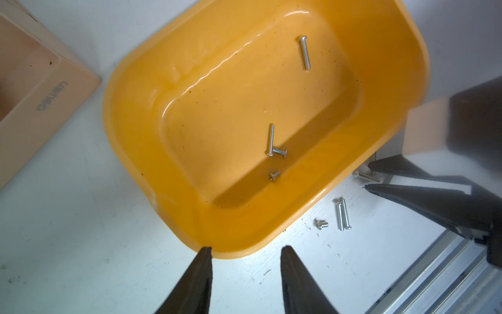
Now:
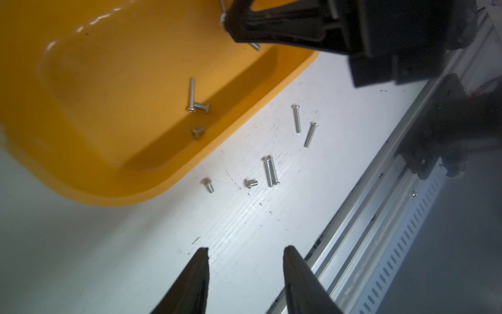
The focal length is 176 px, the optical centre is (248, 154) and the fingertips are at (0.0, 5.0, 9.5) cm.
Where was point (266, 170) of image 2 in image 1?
[337, 212]
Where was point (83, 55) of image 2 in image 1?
[188, 110]
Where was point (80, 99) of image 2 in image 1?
[184, 147]
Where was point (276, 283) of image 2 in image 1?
out of view
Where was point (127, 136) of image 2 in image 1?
[216, 177]
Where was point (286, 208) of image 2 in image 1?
[355, 252]
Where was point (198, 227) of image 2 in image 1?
[269, 260]
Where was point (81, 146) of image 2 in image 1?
[186, 188]
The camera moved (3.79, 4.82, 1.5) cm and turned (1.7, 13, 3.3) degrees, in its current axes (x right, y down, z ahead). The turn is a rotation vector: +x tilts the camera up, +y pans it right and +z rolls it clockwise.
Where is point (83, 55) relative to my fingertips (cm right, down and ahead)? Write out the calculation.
In image 1: (188, 110)
Lens distortion: small
Corrected for the turn = (188, 110) rotated by (-1.7, -13, -3.3) degrees = (137, 116)
Disparity in y = 116 − 55 = 61 px
Pixels from centre = 116 − 154 = -38 px
Depth = (focal length × move down − pixels from centre × move ahead) / disparity = (176 × 4.82 − (-38) × 1.5) / 61 = (848.32 − (-57)) / 61 = 905.32 / 61 = 14.8 cm
Right of the camera ≈ -13.9 cm
Down from the camera ≈ -7.8 cm
From the fingertips = (right, down, depth) − fingertips = (-13.9, -7.8, 14.8) − (0.0, 5.0, 9.5) = (-13.9, -12.8, 5.3) cm
Between the fingers? no
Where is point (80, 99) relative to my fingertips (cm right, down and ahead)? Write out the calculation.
In image 1: (184, 147)
Lens distortion: small
Corrected for the turn = (184, 147) rotated by (-1.7, -13, -3.3) degrees = (134, 157)
Disparity in y = 157 − 99 = 58 px
Pixels from centre = 157 − 154 = 3 px
Depth = (focal length × move down − pixels from centre × move ahead) / disparity = (176 × 4.82 − 3 × 1.5) / 58 = (848.32 − 4.5) / 58 = 843.82 / 58 = 14.5 cm
Right of the camera ≈ -13.8 cm
Down from the camera ≈ -4.3 cm
From the fingertips = (right, down, depth) − fingertips = (-13.8, -4.3, 14.5) − (0.0, 5.0, 9.5) = (-13.8, -9.3, 5.0) cm
Between the fingers? no
